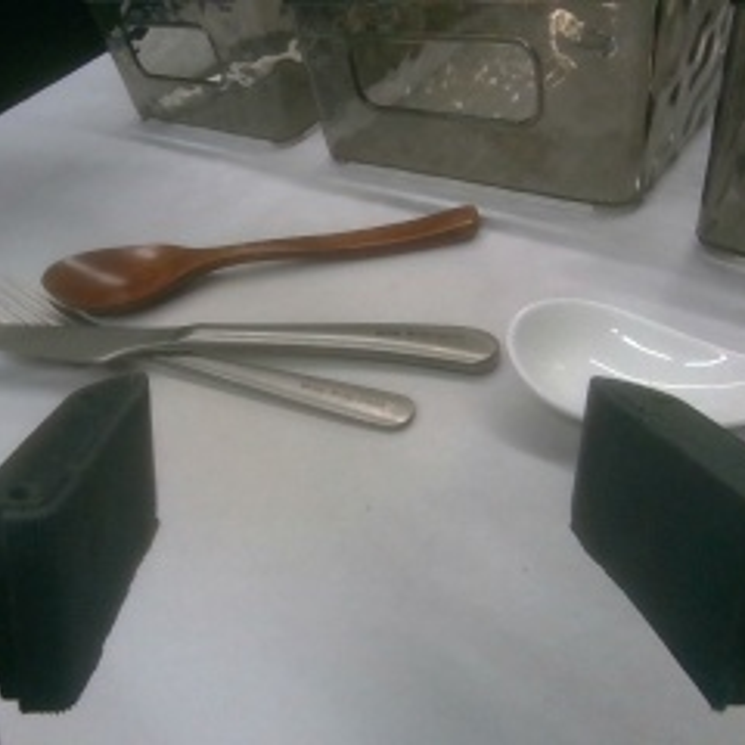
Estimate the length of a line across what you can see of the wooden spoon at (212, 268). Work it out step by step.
Physical span: about 17.1 cm
Edge pixels: (49, 289), (468, 236)
Span in pixels = sqrt((468 - 49)^2 + (289 - 236)^2) = 422 px
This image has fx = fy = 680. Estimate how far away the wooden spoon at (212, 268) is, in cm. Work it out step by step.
Distance = focal length * physical span / span in pixels = 680 * 17.1 / 422 = 27.6 cm
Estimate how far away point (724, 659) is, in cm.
7.0
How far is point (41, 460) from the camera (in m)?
0.075
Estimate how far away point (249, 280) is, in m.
0.278
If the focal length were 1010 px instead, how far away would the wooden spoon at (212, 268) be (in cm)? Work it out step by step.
Distance = focal length * physical span / span in pixels = 1010 * 17.1 / 422 = 40.9 cm
